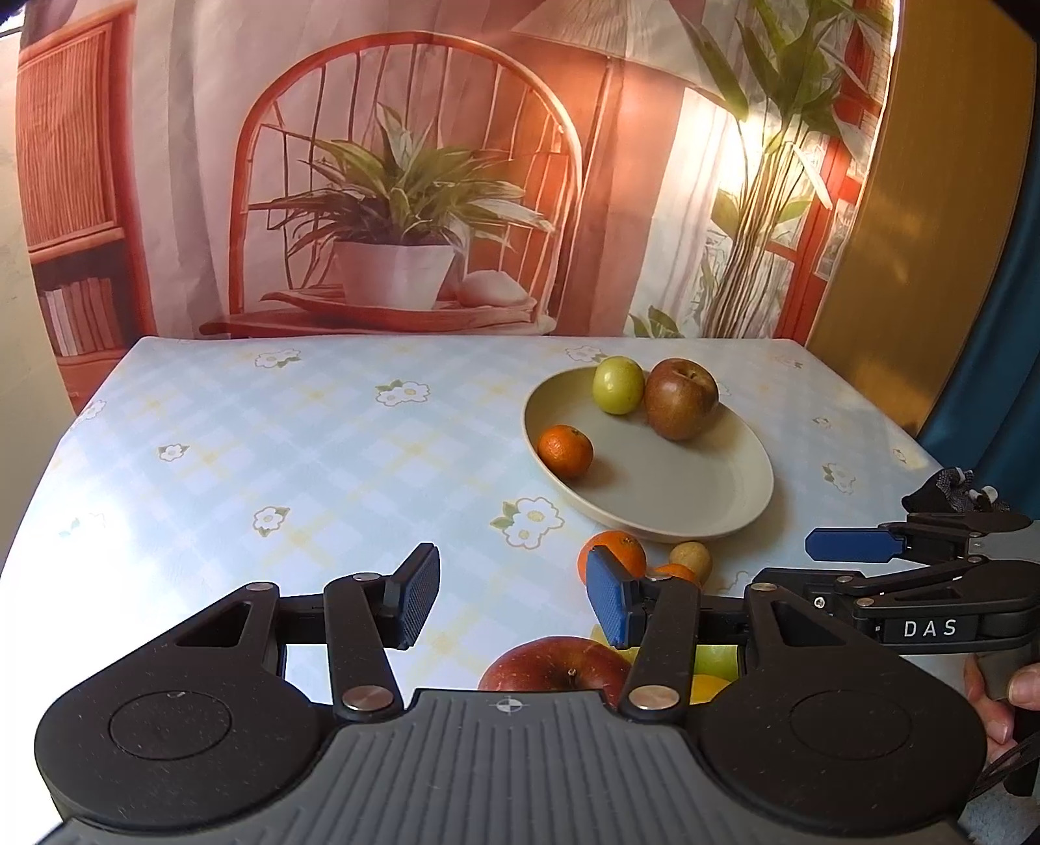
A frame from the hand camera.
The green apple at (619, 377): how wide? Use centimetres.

About 4.2 centimetres.

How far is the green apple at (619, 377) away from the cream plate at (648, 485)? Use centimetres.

About 9.3 centimetres.

